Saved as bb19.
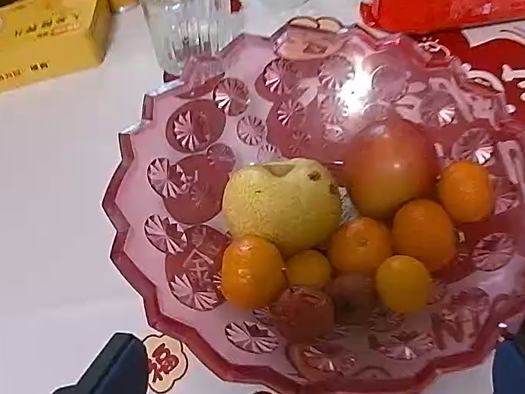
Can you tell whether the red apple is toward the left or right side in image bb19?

Right.

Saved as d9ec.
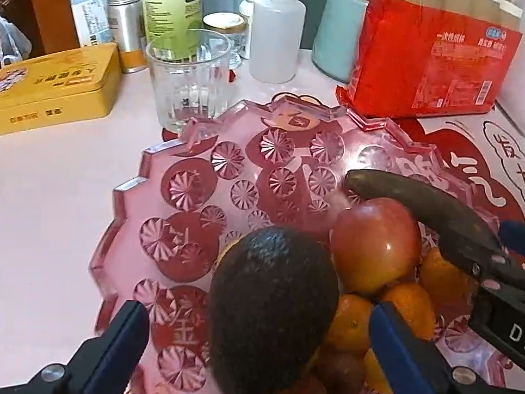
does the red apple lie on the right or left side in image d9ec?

Right.

